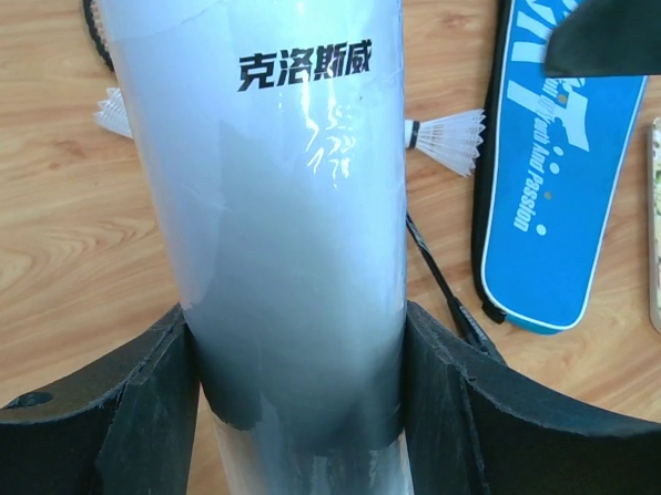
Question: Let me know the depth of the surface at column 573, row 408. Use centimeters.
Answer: ~7.6 cm

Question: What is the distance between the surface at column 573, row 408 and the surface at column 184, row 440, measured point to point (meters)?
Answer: ~0.089 m

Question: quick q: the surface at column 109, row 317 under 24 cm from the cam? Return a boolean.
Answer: False

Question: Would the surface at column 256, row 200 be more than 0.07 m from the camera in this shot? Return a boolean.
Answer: True

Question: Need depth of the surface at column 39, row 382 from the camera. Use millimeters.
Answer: ~298 mm

